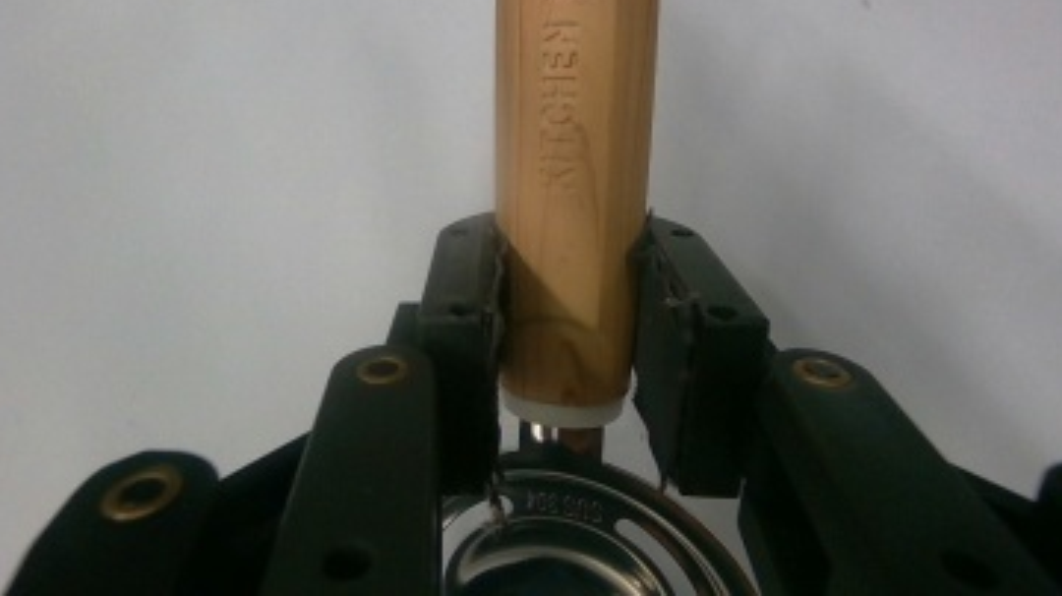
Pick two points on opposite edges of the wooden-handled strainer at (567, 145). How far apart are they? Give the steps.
Actual size ≈ 2.2 cm
Edge pixels: (497, 142), (647, 149)
Apparent size = √((647 − 497)² + (149 − 142)²) = 150 px
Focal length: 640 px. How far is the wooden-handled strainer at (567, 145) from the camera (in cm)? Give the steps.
Distance from the camera = focal length × actual size ÷ apparent size = 640 × 2.2 ÷ 150 = 9.4 cm
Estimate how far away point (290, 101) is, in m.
0.214
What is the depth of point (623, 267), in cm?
9.6
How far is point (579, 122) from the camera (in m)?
0.091
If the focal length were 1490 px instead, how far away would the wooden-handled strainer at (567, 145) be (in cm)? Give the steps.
Distance from the camera = focal length × actual size ÷ apparent size = 1490 × 2.2 ÷ 150 = 21.9 cm
